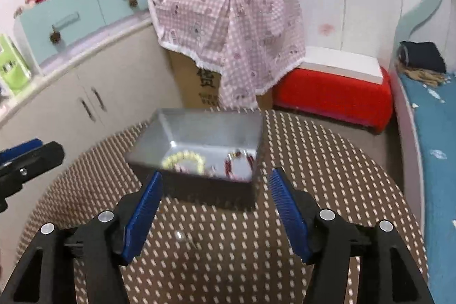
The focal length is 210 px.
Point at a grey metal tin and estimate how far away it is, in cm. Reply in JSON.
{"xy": [197, 193], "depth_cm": 21.9}
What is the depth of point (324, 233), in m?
0.063
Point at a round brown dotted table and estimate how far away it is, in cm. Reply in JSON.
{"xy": [338, 169], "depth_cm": 23.6}
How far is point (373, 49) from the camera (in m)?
1.071
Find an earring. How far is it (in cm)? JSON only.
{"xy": [180, 235], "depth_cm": 20.3}
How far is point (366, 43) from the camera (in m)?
1.081
